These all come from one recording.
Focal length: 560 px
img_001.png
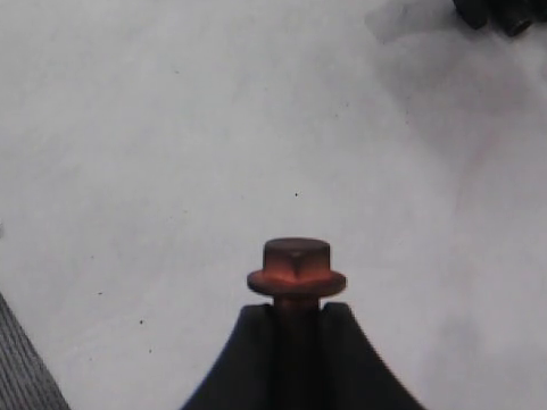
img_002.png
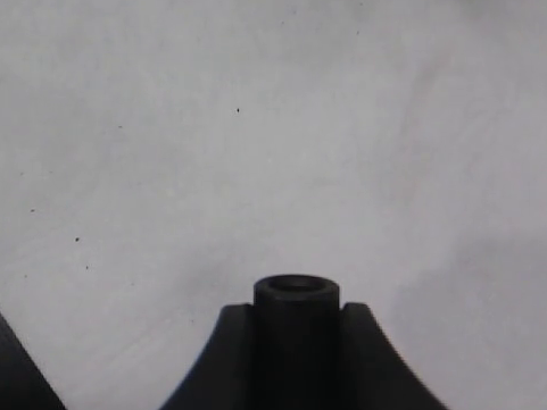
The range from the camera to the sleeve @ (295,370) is 11 cm.
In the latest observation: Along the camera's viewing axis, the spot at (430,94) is 29 cm out.
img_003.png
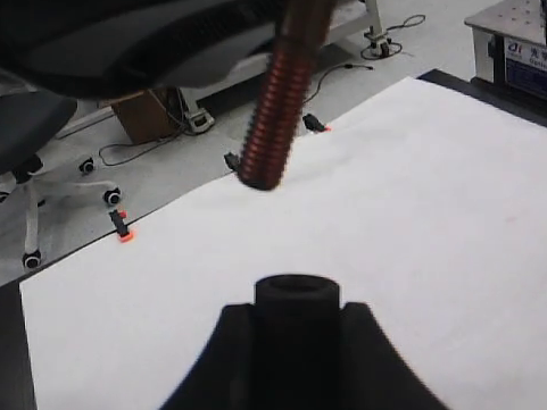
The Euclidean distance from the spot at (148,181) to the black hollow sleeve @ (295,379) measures 226 cm.
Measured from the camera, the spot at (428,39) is 258 cm away.
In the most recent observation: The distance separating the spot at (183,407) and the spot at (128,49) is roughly 8 cm.
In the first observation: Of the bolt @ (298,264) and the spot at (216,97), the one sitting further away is the spot at (216,97).
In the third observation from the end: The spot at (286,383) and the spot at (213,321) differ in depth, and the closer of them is the spot at (286,383).
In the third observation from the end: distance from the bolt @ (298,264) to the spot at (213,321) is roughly 18 cm
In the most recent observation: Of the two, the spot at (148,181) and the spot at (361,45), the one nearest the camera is the spot at (148,181).
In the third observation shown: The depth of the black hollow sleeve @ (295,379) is 11 cm.
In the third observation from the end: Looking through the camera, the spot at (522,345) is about 28 cm away.
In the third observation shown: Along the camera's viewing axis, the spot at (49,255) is 206 cm out.
